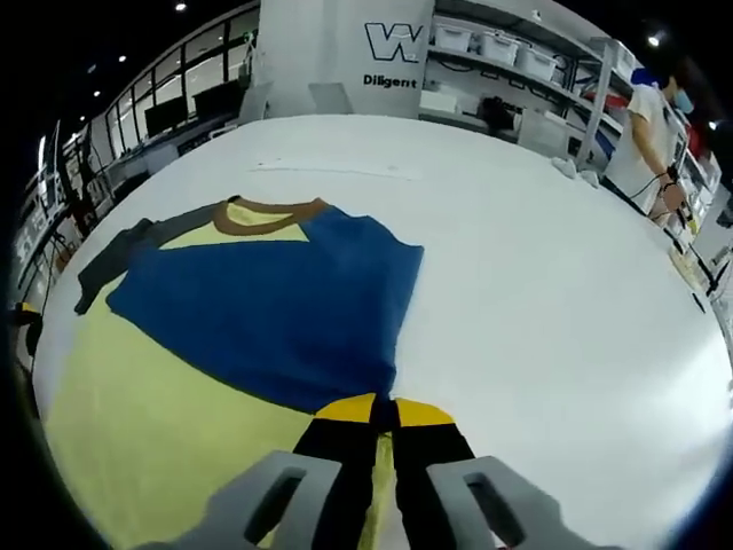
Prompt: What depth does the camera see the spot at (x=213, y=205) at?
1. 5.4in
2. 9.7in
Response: 2

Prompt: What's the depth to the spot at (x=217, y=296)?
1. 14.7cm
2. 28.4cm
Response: 1

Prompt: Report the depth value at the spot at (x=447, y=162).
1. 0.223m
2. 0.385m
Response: 2

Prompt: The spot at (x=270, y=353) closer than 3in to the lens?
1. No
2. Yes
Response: 1

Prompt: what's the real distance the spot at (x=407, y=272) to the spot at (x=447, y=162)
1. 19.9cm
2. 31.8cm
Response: 2

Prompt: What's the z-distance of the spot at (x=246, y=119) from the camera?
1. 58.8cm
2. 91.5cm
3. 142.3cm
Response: 3

